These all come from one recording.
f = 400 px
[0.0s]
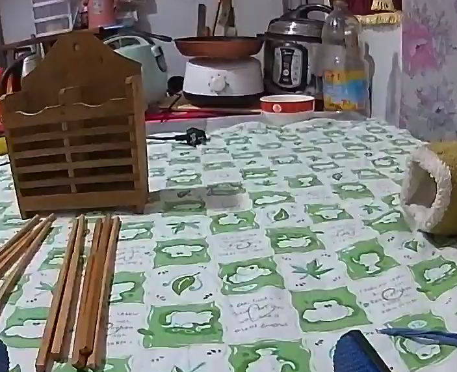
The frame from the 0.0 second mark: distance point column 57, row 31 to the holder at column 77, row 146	82.9 in.
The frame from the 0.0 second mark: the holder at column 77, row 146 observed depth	15.1 in.
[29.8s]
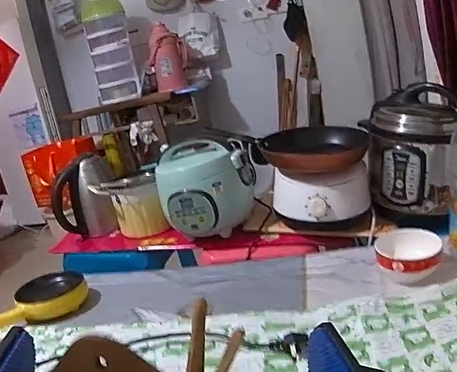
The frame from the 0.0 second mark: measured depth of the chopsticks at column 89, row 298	9.7 in.
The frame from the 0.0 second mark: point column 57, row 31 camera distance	82.7 in.
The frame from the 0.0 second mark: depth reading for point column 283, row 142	26.2 in.
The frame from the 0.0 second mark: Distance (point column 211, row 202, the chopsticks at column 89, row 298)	7.7 in.
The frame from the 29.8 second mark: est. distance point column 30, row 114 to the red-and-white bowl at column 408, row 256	90.6 in.
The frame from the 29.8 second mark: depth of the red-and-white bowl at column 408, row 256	23.5 in.
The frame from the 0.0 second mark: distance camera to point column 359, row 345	3.9 in.
